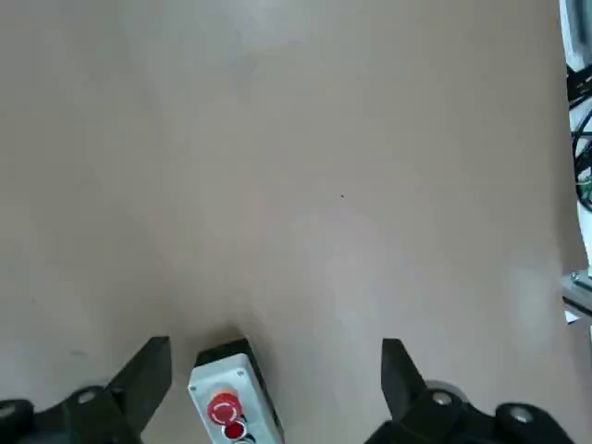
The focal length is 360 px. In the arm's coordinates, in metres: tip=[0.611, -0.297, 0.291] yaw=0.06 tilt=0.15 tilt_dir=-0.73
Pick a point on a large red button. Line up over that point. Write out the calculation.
Large red button: pixel (225, 409)
Spot straight below the gripper: (269, 214)
Gap right in the image ~ -0.058 m
Gap up in the image ~ -0.207 m
Image right, in the arm's axes = (cos(yaw), sin(yaw)) = (cos(0.06), sin(0.06)) = (0.998, 0.060)
Image up, in the arm's axes = (-sin(yaw), cos(yaw)) = (-0.060, 0.998)
Move = gap right * image right + gap up * image up = -0.058 * (0.998, 0.060) + (-0.207) * (-0.060, 0.998) = (-0.045, -0.210) m
Target = tip + move = (0.611, -0.297) + (-0.045, -0.210) = (0.566, -0.507) m
Distance to move = sqrt((-0.045)**2 + (-0.210)**2) = 0.215 m
Lined up before the move (within 0.02 m)? 0.215 >= 0.02, so no
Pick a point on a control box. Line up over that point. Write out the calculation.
Control box: pixel (227, 388)
Spot straight below the gripper: (269, 214)
Gap right in the image ~ -0.055 m
Gap up in the image ~ -0.190 m
Image right, in the arm's axes = (cos(yaw), sin(yaw)) = (cos(0.06), sin(0.06)) = (0.998, 0.060)
Image up, in the arm's axes = (-sin(yaw), cos(yaw)) = (-0.060, 0.998)
Move = gap right * image right + gap up * image up = -0.055 * (0.998, 0.060) + (-0.190) * (-0.060, 0.998) = (-0.043, -0.193) m
Target = tip + move = (0.611, -0.297) + (-0.043, -0.193) = (0.568, -0.490) m
Distance to move = sqrt((-0.043)**2 + (-0.193)**2) = 0.198 m
Lined up before the move (within 0.02 m)? 0.198 >= 0.02, so no
